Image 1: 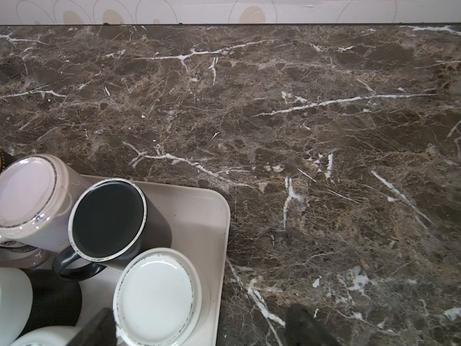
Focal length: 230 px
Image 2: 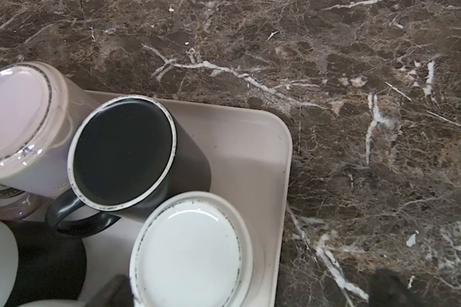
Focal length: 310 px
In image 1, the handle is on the left.
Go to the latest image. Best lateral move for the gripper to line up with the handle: left.
